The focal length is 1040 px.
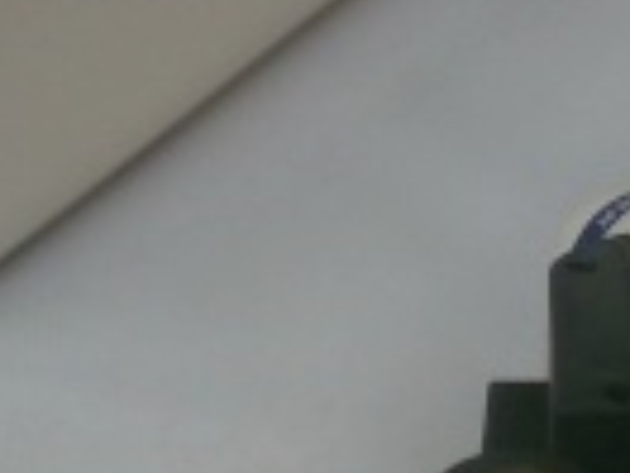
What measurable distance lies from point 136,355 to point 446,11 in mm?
111

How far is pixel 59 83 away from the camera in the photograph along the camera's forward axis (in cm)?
23.0

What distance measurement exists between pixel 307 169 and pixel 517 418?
0.160 m

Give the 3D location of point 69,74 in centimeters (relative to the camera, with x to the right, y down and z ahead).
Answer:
(-4.8, -3.3, 22.9)

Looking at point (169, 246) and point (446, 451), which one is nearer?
point (446, 451)

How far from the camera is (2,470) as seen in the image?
8.95 inches

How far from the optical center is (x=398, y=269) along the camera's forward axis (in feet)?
0.736

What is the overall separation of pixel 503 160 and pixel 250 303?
0.209ft

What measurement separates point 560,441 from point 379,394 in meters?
0.132

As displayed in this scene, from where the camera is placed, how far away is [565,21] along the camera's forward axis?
0.815ft

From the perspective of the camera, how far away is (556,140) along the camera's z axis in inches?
9.04

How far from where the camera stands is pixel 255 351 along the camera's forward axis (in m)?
0.224

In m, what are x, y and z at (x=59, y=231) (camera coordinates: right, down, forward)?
(-0.057, -0.001, 0.259)

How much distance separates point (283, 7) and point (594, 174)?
0.085 m

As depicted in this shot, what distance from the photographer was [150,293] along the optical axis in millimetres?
241

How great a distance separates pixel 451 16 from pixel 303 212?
0.064m

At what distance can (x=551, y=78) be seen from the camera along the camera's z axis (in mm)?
240

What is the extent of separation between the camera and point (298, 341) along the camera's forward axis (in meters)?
0.222

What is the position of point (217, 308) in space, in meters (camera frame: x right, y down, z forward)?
(-0.020, 0.016, 0.233)
